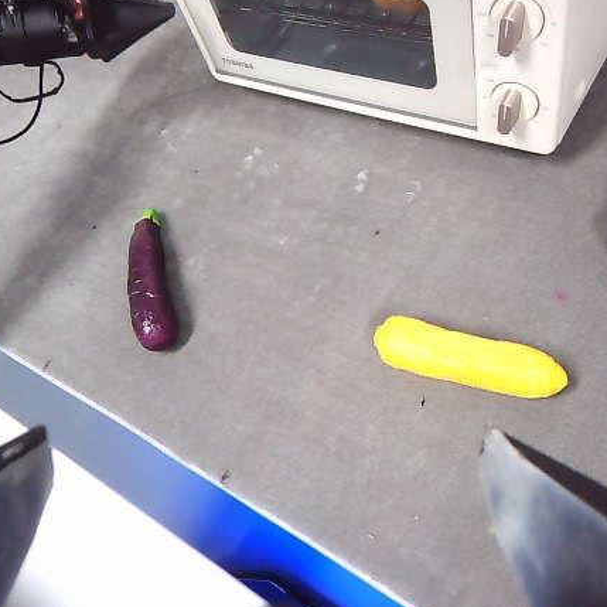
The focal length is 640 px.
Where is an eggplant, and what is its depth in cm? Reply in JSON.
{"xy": [153, 317], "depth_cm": 54.2}
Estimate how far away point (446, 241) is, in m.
0.534
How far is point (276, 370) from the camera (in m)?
0.523
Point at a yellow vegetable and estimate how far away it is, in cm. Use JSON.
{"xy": [515, 370], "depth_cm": 43.3}
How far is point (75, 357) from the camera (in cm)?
58.8
